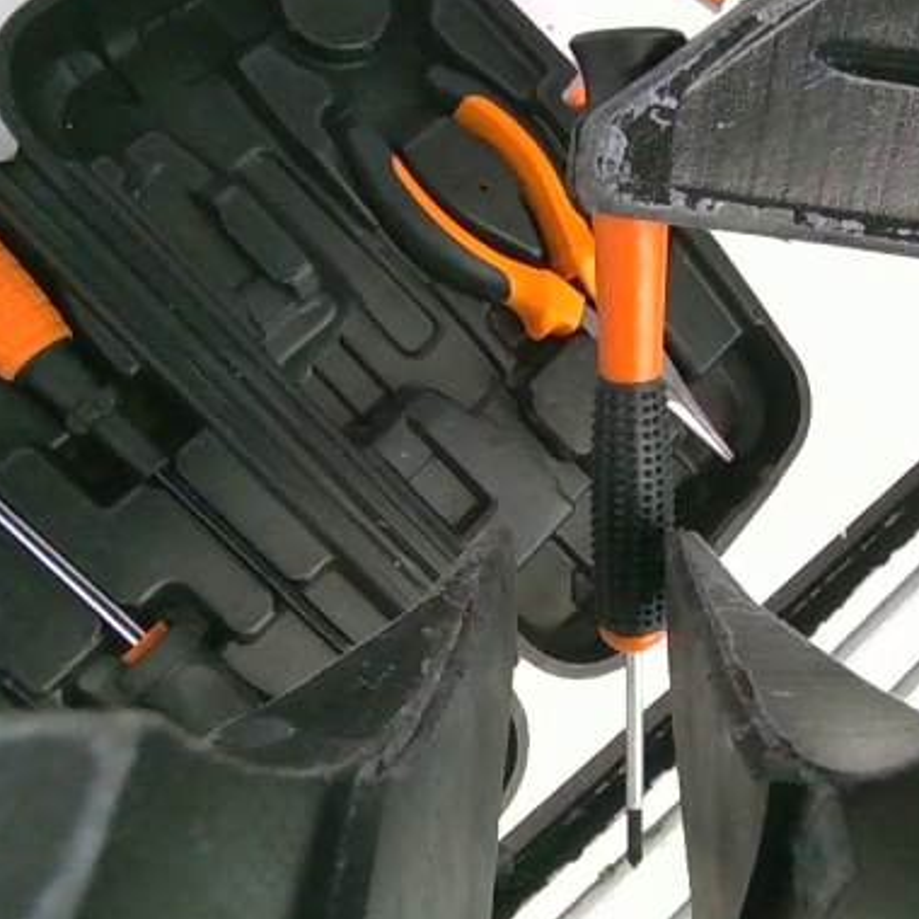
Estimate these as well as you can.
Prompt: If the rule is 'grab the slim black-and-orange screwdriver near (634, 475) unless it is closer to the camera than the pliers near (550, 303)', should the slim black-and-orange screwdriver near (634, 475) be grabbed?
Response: no

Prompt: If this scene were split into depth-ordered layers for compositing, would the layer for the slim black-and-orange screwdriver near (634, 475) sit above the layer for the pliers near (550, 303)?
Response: yes

